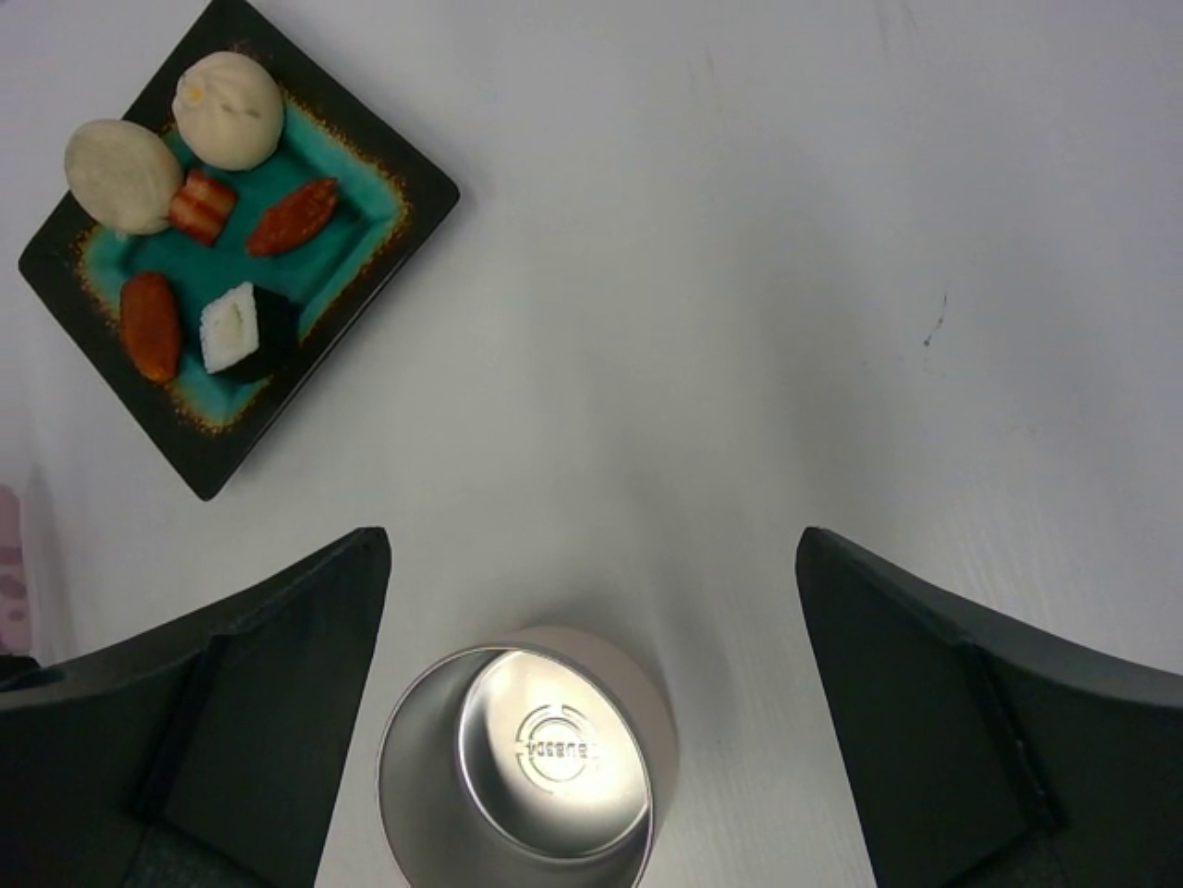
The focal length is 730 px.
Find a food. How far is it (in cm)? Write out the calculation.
Position in the image: (230, 108)
Edge pixels: (189, 145), (272, 78)
Apparent span = sqrt((272 - 189)^2 + (145 - 78)^2) = 107 px
Actual span: about 5.7 cm
Depth = focal length * actual span / apparent span = 730 * 5.7 / 107 = 38.9 cm
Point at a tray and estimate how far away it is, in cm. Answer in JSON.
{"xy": [416, 185], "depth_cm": 35.8}
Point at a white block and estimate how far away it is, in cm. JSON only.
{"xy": [233, 328], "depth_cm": 36.0}
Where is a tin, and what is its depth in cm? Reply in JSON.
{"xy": [555, 750], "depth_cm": 33.2}
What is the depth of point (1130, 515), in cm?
28.3
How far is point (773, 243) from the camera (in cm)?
32.9
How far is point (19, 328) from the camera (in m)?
0.449
